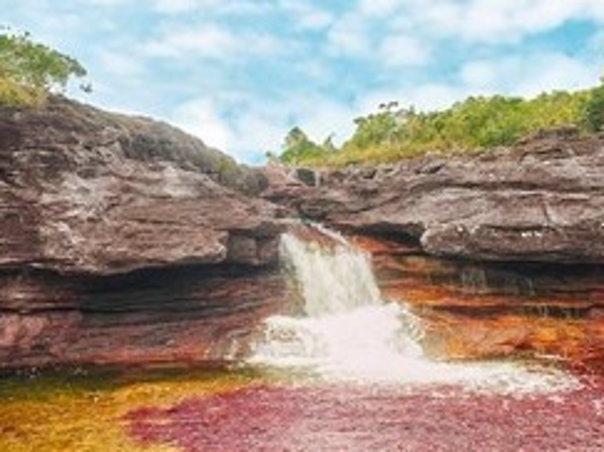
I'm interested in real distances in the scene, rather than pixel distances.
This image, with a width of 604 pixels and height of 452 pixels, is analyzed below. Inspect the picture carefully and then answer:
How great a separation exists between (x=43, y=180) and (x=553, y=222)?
18.6 metres

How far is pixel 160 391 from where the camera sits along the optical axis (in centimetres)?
2227

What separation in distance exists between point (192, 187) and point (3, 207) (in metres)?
7.88

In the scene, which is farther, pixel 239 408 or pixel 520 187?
pixel 520 187

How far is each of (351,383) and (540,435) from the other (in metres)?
7.20

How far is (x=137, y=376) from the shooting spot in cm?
2496

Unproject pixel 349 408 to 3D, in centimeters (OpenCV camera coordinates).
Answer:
(115, 469, 1945)

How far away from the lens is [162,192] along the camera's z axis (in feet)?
96.5

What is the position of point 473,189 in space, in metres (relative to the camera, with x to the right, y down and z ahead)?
(6.96, -1.52, 31.21)

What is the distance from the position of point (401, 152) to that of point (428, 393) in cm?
4661

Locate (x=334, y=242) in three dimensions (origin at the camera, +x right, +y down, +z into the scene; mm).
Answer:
(1378, 711, 34252)

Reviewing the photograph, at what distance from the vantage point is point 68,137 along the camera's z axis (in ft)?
91.8

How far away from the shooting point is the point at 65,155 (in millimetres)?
27629

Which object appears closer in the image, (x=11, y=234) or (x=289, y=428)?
(x=289, y=428)

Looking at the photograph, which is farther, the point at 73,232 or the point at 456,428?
the point at 73,232

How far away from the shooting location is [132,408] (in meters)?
19.9

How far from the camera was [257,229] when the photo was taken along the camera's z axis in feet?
102

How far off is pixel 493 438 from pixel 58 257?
1619cm

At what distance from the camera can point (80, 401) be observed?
20907 millimetres

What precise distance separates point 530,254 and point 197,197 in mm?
12933

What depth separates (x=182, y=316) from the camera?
3010cm

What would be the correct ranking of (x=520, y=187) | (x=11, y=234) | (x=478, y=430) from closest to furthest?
(x=478, y=430) → (x=11, y=234) → (x=520, y=187)

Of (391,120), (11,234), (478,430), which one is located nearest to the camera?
(478,430)
